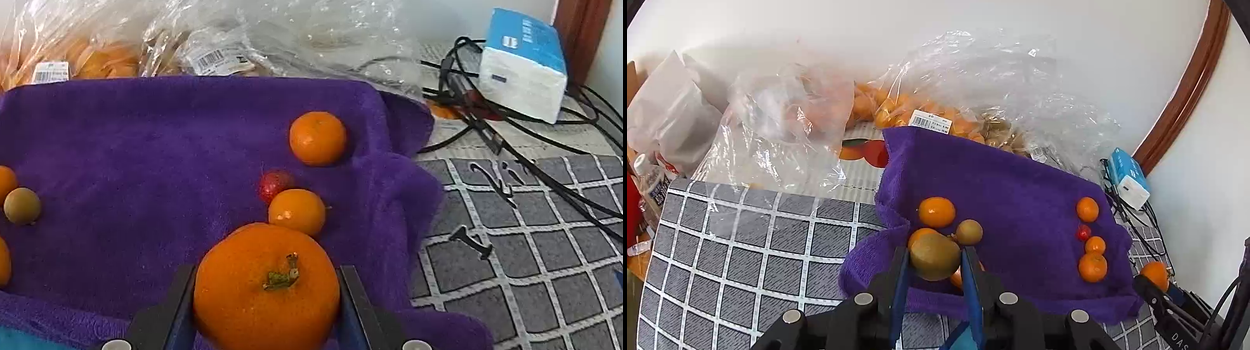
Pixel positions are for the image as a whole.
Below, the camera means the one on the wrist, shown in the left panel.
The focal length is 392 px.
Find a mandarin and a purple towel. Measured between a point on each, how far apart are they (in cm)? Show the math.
Mandarin: at (317, 138), depth ≈ 25.9 cm
Purple towel: at (156, 151), depth ≈ 29.0 cm
Gap in the image plane ≈ 11.8 cm
Depth gap = 29.0 − 25.9 = 3.1 cm
Straight-line distance = √(gap in the image plane² + depth gap²) = √(11.8² + 3.1²) = 12.2 cm
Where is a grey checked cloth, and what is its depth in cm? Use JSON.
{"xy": [544, 227], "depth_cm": 22.7}
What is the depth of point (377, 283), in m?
0.187
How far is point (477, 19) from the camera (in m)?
0.415
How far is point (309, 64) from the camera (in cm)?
32.5
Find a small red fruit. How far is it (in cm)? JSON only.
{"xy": [276, 184], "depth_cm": 24.0}
